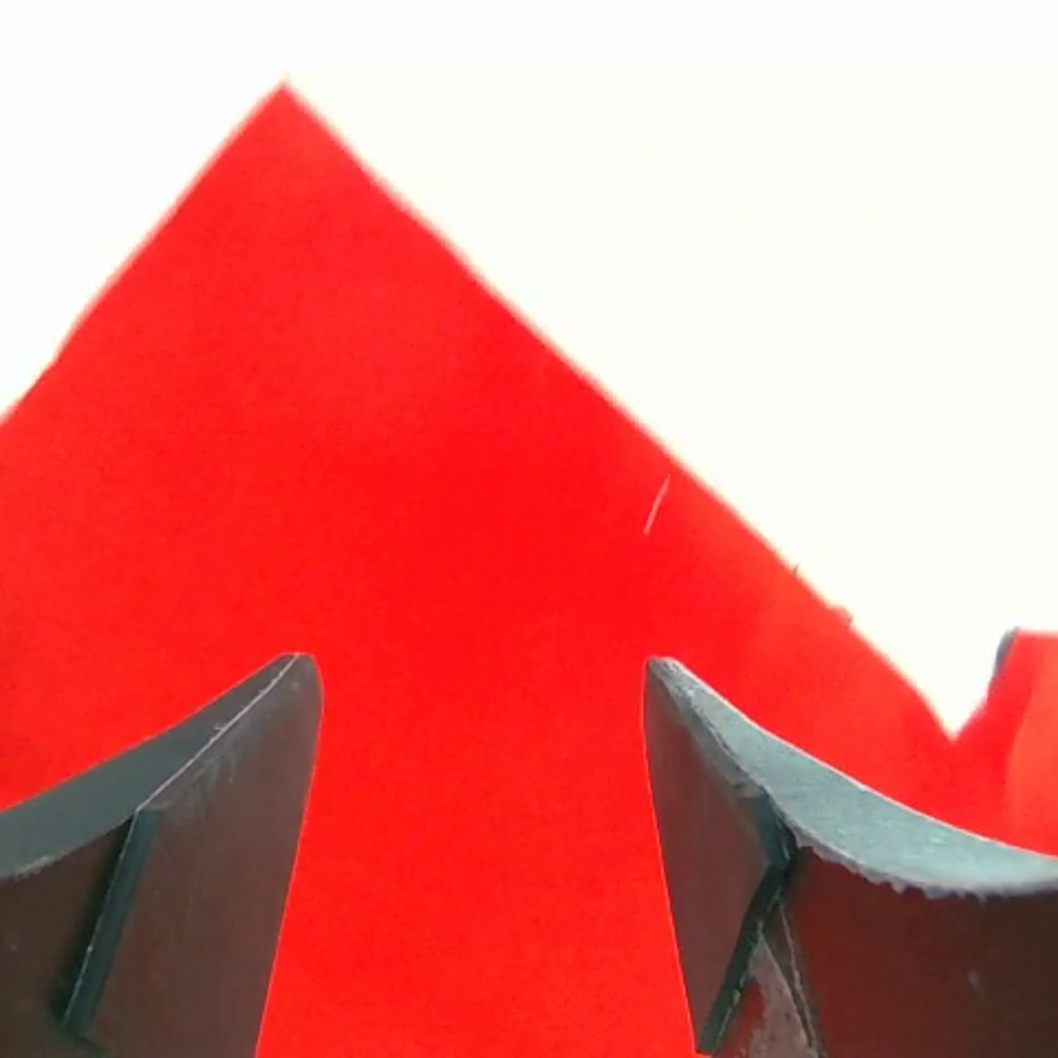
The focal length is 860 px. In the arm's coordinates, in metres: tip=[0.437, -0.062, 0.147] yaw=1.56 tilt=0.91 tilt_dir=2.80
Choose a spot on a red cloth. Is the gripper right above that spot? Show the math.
Red cloth: at (314, 508)
Spot straight below the gripper: (326, 614)
Gap right in the image ~ -0.004 m
Gap up in the image ~ 0.033 m
Image right, in the arm's axes = (cos(yaw), sin(yaw)) = (cos(1.56), sin(1.56)) = (0.011, 1.000)
Image up, in the arm's axes = (-sin(yaw), cos(yaw)) = (-1.000, 0.011)
Move = gap right * image right + gap up * image up = -0.004 * (0.011, 1.000) + 0.033 * (-1.000, 0.011) = (-0.033, -0.004) m
Target = tip + move = (0.437, -0.062) + (-0.033, -0.004) = (0.404, -0.066) m
Distance to move = sqrt((-0.033)**2 + (-0.004)**2) = 0.033 m
Lined up (within 0.02 m)? 0.033 >= 0.02, so no
